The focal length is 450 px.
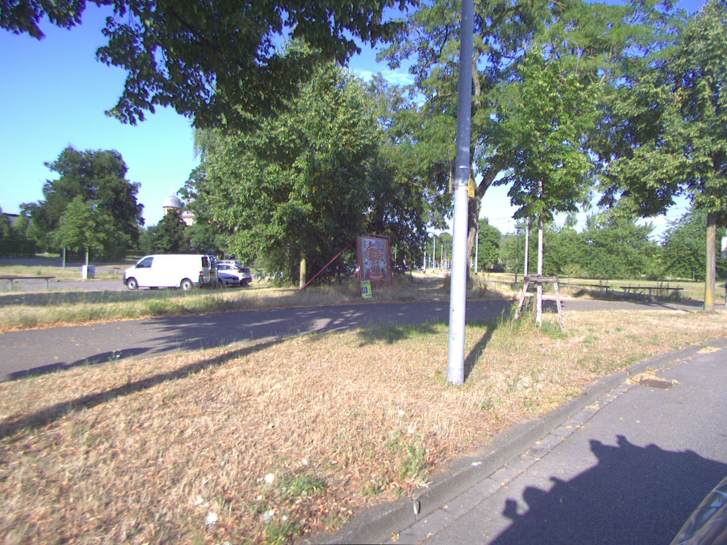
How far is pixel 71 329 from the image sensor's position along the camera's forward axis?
27.1ft

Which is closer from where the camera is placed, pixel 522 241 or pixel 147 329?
pixel 147 329

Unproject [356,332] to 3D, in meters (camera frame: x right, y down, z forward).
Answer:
(-0.14, 1.11, 8.69)

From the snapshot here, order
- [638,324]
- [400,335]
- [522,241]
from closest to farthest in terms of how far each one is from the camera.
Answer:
[400,335], [638,324], [522,241]

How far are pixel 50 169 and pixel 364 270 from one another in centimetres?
7029

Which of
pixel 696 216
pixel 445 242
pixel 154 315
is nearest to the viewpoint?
pixel 154 315

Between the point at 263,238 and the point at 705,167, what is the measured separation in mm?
14043

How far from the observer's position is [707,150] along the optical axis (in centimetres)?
1320

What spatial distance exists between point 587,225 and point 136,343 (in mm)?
66527

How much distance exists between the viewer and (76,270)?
114 ft

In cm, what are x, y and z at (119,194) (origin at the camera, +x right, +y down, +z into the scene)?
(-3569, -1093, 6590)

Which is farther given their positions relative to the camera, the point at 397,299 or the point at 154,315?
the point at 397,299

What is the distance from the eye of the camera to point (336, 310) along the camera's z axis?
12.5 meters

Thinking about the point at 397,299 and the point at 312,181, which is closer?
the point at 312,181

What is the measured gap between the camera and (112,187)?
65556 millimetres

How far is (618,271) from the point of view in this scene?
5974 cm

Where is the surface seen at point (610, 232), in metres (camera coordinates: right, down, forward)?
(32.11, -5.01, 58.34)

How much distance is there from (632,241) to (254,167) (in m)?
57.0

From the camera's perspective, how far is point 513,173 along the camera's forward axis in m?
9.39

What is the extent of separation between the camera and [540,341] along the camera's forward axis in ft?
27.3

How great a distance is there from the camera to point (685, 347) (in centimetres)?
837

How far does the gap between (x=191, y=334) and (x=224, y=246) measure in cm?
889

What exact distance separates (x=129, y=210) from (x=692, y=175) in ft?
236
